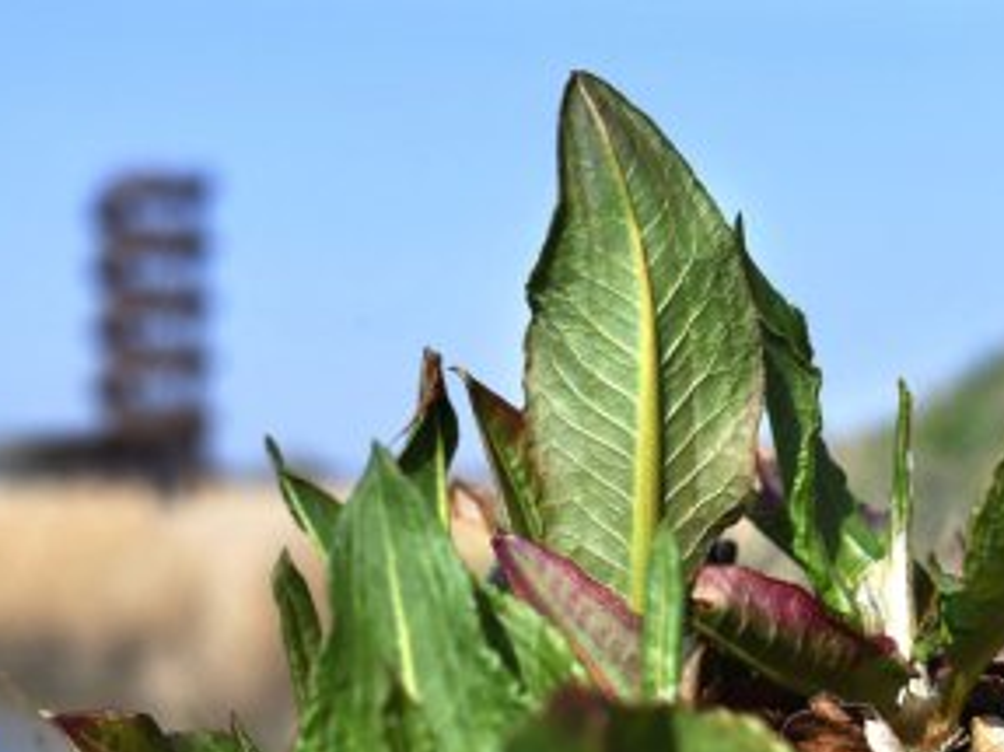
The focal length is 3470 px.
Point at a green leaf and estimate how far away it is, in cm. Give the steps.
Location: (638, 348)
Edge pixels: (603, 82), (638, 606)
Apparent size = √((638 - 603)² + (606 - 82)²) = 525 px
True size ≈ 7.4 cm
Depth = focal length × true size / apparent size = 3470 × 7.4 / 525 = 48.9 cm
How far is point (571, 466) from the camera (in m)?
0.496
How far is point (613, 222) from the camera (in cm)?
48.6
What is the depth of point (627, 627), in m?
0.466
